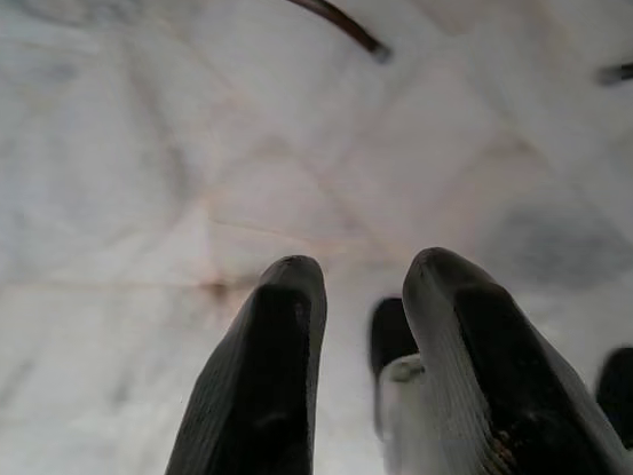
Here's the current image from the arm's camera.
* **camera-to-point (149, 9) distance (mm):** 817
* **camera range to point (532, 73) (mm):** 762
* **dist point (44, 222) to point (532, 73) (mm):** 853
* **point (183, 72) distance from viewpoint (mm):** 794
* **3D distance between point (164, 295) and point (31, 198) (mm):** 301
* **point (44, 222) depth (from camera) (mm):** 794
